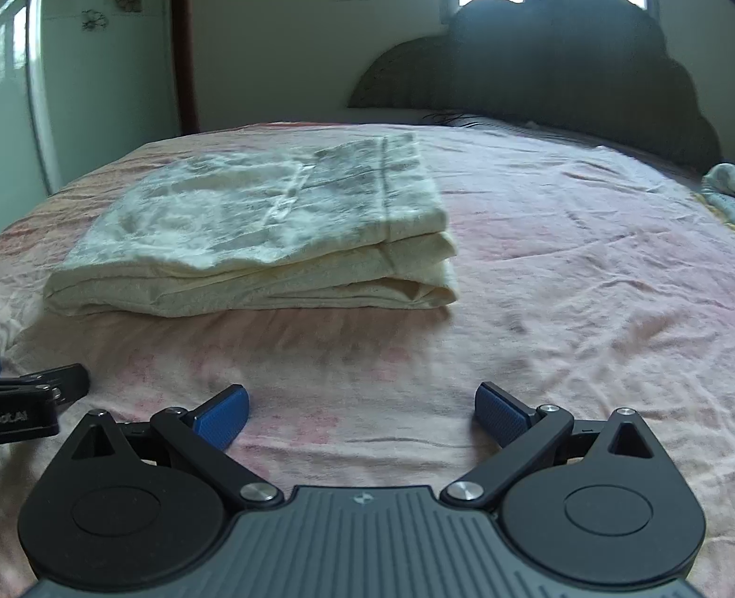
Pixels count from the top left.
[request] What distance separates pixel [234, 355] from the camera? Answer in cm.
[reply] 16.0
[request] In this image, is pixel [295, 21] over 200 centimeters away from the camera?
[reply] No.
[request] So how far away from us is pixel [366, 290] in this picture? Answer in cm.
[reply] 18.6
[request] What distance is pixel [213, 343] from the camera at? Answer in cm.
[reply] 16.5
[request] How far into the scene is pixel [374, 24], counting from the camera? Answer in cm.
[reply] 105.4
